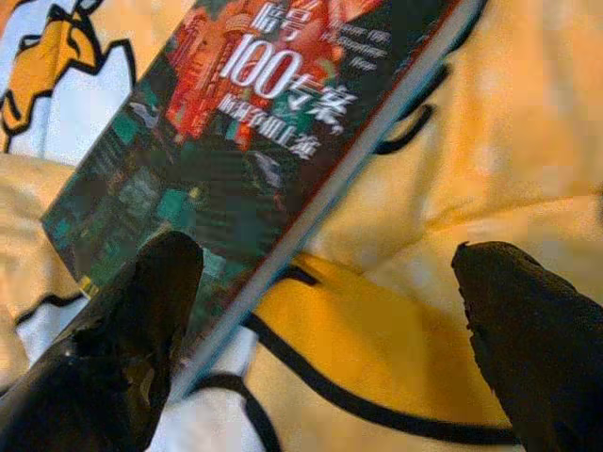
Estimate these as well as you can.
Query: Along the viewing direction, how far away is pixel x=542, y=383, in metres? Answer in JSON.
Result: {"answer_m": 0.068}
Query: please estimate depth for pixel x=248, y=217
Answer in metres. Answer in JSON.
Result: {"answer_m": 0.148}
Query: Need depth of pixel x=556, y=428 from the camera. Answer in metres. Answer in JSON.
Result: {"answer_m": 0.065}
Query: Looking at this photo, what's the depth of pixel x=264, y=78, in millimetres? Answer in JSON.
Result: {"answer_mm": 156}
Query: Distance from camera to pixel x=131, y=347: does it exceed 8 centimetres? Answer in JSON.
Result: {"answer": false}
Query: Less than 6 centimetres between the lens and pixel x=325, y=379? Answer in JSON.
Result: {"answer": false}
